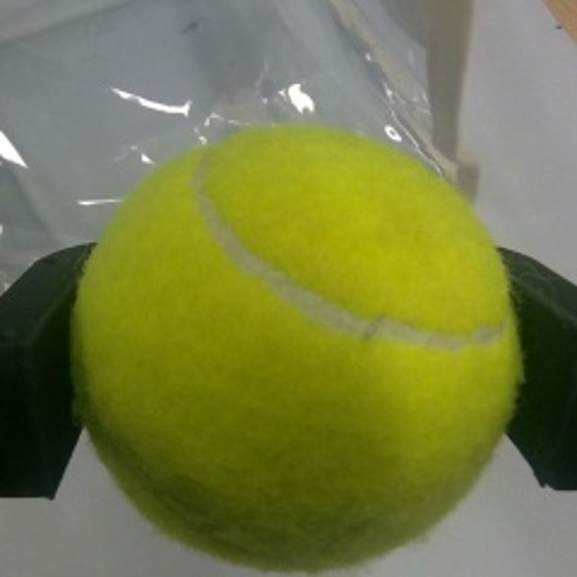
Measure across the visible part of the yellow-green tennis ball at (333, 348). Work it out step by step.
Actual size ≈ 6.6 cm
Opposite edges: (75, 348), (515, 348)
Size in pixels = 515 - 75 = 440 px
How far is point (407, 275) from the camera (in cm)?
6.8
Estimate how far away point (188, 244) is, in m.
0.071
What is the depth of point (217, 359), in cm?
6.5
